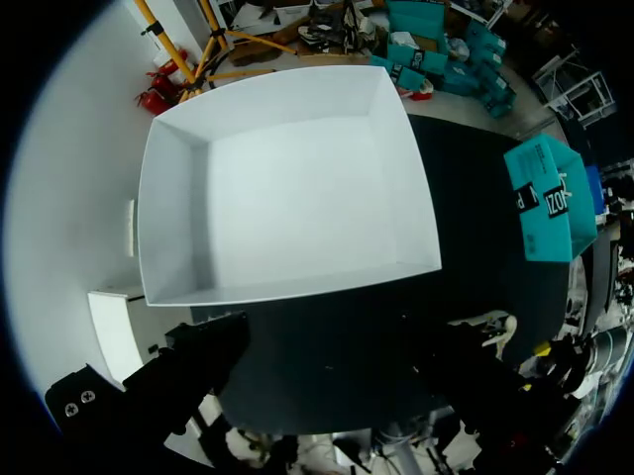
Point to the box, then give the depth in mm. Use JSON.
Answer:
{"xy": [288, 189], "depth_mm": 348}

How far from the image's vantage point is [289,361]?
0.34 metres

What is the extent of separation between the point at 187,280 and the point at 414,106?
1594 mm

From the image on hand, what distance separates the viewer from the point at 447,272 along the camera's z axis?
34.7 centimetres

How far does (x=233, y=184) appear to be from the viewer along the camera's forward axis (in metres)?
0.35

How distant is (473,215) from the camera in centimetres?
35.2

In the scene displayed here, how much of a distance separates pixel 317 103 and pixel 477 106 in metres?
1.88

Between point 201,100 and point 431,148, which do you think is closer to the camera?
point 201,100

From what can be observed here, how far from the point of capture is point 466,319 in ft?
1.12

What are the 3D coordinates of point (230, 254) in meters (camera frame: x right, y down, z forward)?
(-0.162, 0.021, 0.343)

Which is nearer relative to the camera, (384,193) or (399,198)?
(399,198)

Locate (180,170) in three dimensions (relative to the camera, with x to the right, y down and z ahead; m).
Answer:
(-0.266, -0.136, 0.310)

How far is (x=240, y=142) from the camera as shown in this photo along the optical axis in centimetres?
35.1

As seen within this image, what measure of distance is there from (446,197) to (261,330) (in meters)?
0.43

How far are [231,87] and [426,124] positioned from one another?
385 mm

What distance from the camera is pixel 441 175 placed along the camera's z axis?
0.35 m

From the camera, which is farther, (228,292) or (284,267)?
(284,267)

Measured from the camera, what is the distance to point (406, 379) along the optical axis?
33.8 cm
